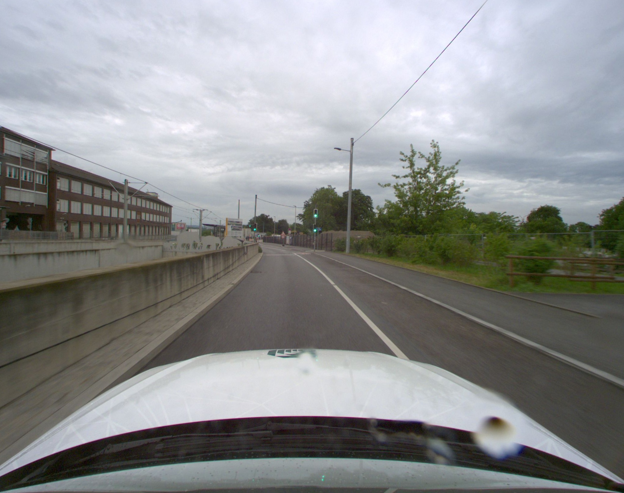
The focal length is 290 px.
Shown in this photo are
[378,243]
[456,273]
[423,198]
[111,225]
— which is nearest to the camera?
[456,273]

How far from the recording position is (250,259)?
19082mm

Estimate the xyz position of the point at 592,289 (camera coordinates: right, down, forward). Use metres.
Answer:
(7.80, 1.18, 8.97)

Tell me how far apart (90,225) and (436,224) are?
242 ft

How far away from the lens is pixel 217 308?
6.34 m

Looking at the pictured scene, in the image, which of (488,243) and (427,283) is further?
(488,243)

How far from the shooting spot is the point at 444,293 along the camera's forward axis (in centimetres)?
807

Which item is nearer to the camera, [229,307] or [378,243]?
[229,307]

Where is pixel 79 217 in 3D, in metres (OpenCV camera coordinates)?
(-51.99, -6.34, 61.09)

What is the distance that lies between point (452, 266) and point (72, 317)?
1506 centimetres

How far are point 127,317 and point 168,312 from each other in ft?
3.60

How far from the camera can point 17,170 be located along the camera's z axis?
46.1 m

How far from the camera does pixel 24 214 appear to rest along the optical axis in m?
52.3

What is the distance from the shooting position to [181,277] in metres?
6.31

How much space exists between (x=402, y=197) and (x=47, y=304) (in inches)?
1318

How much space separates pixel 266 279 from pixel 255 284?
1539mm

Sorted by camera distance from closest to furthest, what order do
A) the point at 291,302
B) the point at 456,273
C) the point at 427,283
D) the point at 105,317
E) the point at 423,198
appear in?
the point at 105,317 < the point at 291,302 < the point at 427,283 < the point at 456,273 < the point at 423,198

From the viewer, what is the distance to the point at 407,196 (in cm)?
3574

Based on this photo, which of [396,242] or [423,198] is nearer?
[396,242]

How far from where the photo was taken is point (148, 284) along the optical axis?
4.80 meters

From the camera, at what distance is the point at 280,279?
10.8 meters

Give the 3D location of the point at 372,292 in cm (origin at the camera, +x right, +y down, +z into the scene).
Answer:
(166, 128, 849)

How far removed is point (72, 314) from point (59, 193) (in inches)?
2823
